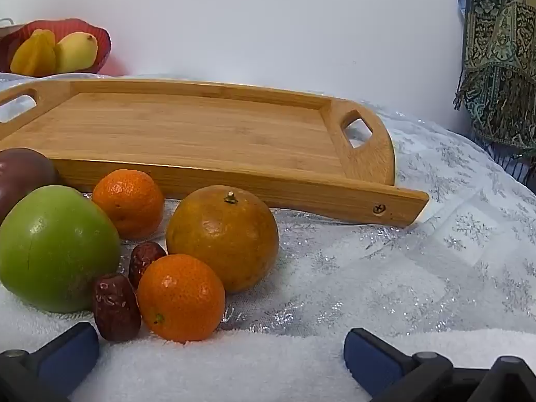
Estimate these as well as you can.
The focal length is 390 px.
The distance separating the large orange at pixel (222, 225) and the wooden tray at pixel (274, 144) is roughly 17.6 centimeters.
Based on the photo, the length of the dark purple fruit at pixel (116, 312) is estimated at 2.7 centimeters.
The camera is separated from the large orange at pixel (222, 225) by 16.3 centimeters.
The camera sees the dark purple fruit at pixel (116, 312) at a depth of 14.5 centimeters.
